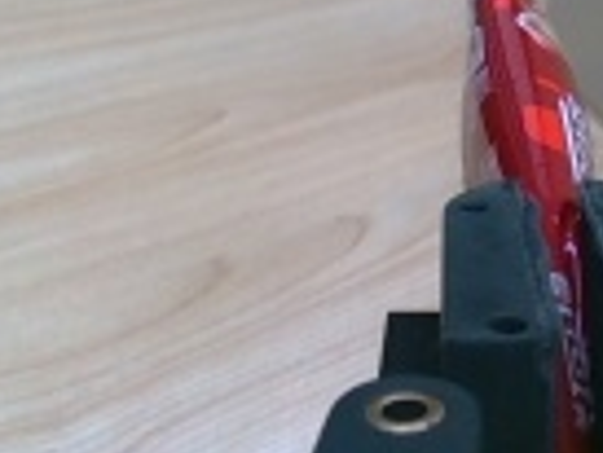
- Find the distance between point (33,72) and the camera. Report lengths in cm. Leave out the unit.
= 32.6
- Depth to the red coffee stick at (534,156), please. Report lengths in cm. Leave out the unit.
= 10.9
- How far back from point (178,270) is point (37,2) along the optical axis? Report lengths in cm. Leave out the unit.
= 8.9
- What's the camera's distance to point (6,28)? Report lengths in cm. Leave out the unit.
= 34.4
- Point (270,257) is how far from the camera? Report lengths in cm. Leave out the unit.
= 27.0
